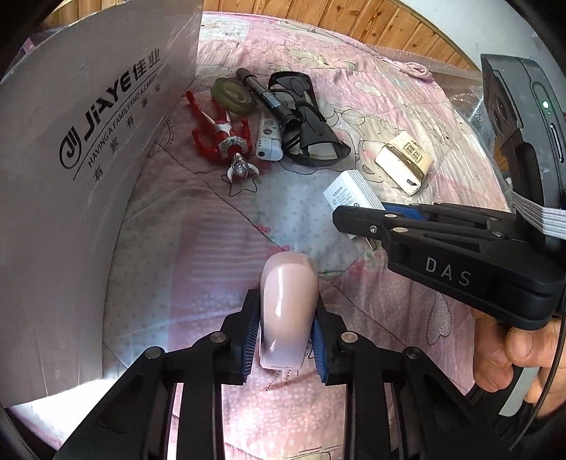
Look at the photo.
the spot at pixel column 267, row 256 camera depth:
137 mm
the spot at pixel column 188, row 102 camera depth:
172 mm
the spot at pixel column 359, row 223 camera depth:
130 mm
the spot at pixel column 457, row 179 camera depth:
260 mm
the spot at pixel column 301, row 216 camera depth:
154 mm
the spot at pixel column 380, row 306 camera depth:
144 mm
